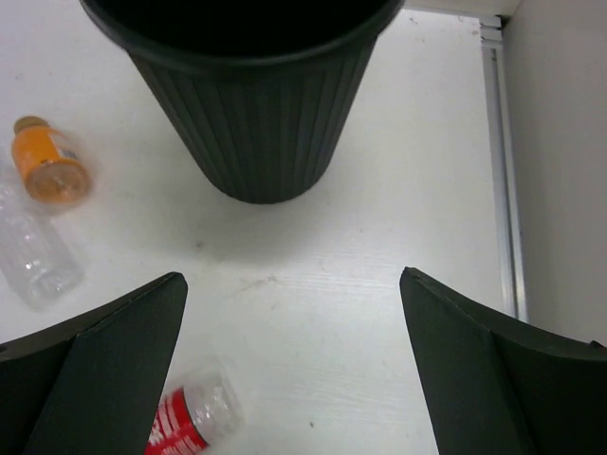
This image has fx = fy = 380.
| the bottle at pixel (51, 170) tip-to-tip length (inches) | 4.8 |
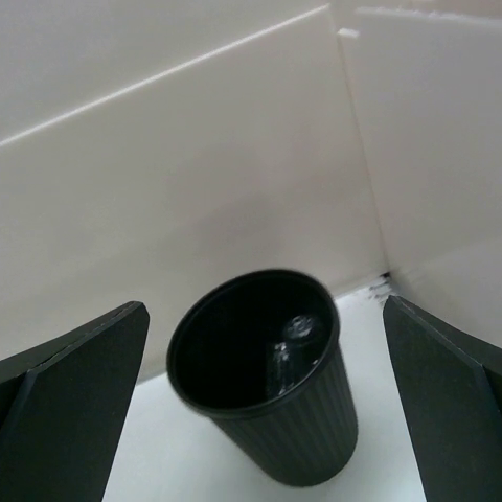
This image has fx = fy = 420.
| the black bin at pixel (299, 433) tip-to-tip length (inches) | 12.4 |
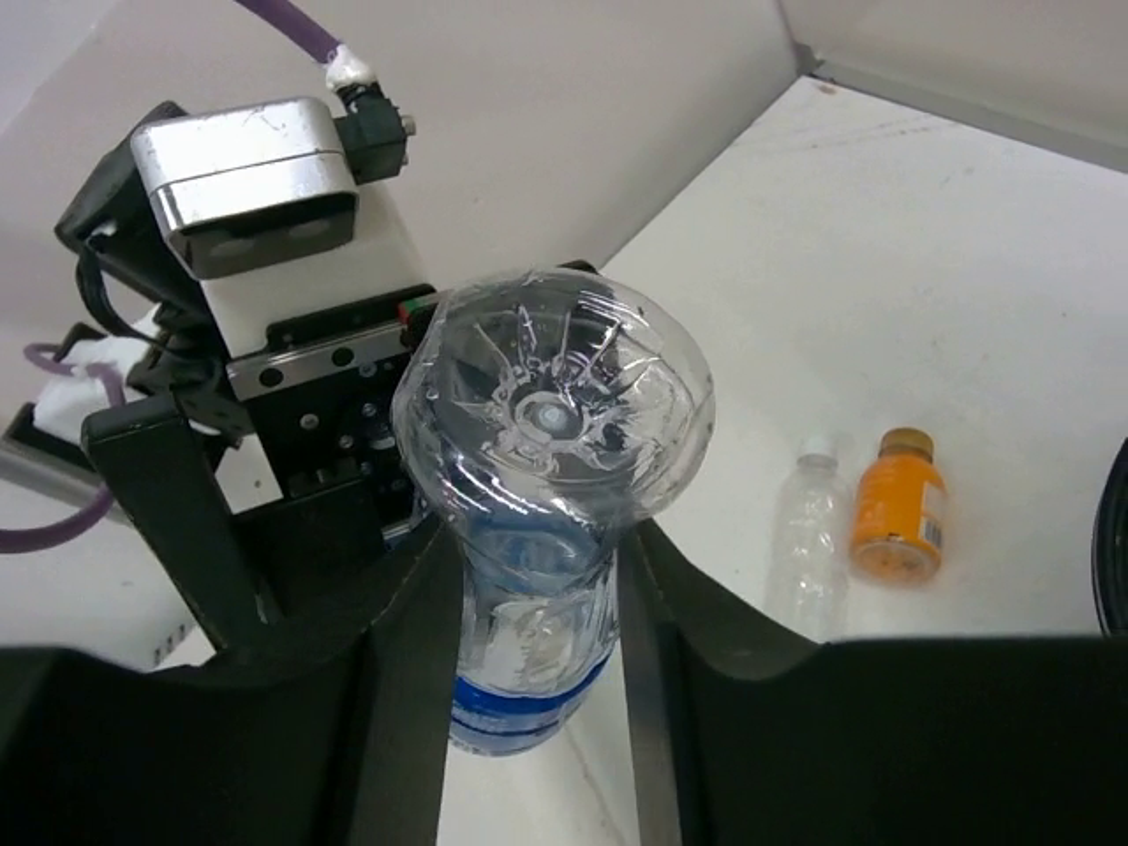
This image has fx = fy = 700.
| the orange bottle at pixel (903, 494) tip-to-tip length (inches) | 4.7 |
